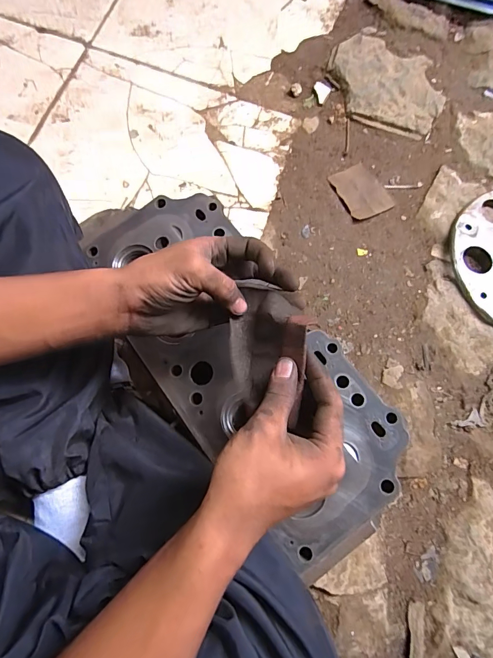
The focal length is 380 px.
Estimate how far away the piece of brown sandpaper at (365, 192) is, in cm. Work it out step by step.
Edge pixels: (346, 169), (376, 215)
Actual span ~ 9.2 cm
Span in the image = sqrt((376 - 346)**2 + (215 - 169)**2) = 55 px
Distance = focal length * actual span / span in the image = 380 * 9.2 / 55 = 63.6 cm
